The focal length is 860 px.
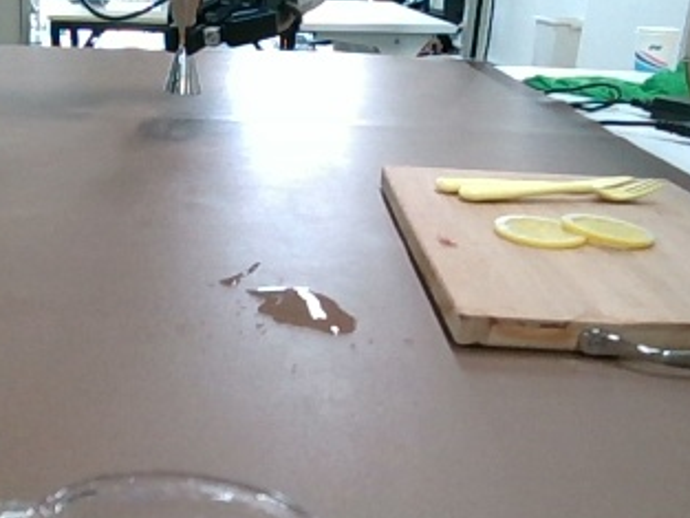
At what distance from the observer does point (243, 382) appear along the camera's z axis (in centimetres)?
37.8

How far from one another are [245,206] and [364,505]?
1.279ft

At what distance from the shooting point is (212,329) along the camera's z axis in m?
0.431

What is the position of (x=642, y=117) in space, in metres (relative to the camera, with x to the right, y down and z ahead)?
(0.396, -0.188, 1.228)

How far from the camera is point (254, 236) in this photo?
23.01 inches

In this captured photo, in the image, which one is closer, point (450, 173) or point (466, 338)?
point (466, 338)

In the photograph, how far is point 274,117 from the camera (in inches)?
40.43

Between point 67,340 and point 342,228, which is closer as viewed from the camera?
point 67,340

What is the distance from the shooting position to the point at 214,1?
96.5 cm

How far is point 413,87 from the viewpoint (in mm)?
1373

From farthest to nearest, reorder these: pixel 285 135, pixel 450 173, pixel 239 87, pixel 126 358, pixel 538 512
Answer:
1. pixel 239 87
2. pixel 285 135
3. pixel 450 173
4. pixel 126 358
5. pixel 538 512

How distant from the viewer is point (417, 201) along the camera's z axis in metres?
0.635

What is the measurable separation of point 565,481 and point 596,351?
122 mm

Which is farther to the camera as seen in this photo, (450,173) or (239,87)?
(239,87)

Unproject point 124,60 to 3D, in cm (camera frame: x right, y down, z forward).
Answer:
(-40.0, -35.9, 152.7)

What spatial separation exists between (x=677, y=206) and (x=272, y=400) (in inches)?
16.75

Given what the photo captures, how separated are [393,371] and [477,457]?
0.077m

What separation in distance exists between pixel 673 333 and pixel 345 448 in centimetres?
19.8

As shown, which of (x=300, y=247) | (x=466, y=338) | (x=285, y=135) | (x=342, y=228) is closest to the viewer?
(x=466, y=338)

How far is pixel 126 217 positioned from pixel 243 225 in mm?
86

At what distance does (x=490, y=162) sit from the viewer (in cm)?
86.4

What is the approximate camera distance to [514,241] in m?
0.553

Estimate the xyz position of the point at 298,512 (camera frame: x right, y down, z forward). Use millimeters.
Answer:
(-11, 61, 203)
